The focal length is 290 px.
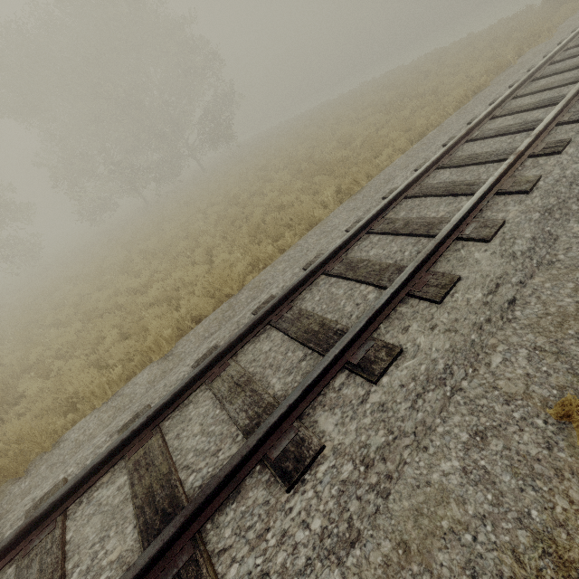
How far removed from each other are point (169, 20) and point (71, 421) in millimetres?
33492

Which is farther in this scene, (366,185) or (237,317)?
(366,185)

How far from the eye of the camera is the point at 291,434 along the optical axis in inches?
108

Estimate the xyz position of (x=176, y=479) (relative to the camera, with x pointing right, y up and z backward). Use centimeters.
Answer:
(-114, -192, -292)

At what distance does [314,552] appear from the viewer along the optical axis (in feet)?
6.91

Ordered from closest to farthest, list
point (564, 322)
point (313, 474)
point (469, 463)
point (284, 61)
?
point (469, 463)
point (313, 474)
point (564, 322)
point (284, 61)

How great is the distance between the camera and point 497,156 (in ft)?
17.3

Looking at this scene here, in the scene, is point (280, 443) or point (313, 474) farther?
point (280, 443)

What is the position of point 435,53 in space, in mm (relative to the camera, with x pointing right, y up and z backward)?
(12365, 19945, -24500)

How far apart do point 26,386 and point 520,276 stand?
10401 mm

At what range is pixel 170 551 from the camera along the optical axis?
94.0 inches

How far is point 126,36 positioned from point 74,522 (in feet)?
101

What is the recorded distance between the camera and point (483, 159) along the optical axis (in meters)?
5.41

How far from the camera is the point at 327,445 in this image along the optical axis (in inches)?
102

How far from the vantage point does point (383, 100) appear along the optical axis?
57.5ft

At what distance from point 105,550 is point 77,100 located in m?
31.0

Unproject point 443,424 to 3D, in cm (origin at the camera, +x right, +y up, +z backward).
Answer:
(131, -115, -246)

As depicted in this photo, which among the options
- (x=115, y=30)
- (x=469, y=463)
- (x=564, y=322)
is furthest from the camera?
(x=115, y=30)

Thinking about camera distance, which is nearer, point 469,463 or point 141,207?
point 469,463

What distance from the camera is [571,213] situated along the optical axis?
3684 mm

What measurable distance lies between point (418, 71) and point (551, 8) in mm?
7166
